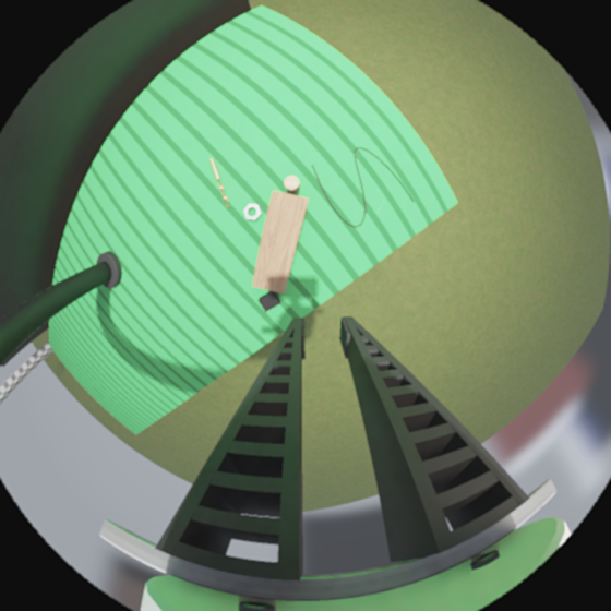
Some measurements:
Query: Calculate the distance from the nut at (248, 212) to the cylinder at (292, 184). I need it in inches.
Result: 4.2in
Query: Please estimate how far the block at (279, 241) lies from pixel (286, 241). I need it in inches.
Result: 0.4in
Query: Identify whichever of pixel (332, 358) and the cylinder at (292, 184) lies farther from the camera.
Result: pixel (332, 358)
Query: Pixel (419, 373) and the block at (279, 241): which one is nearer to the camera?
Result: the block at (279, 241)
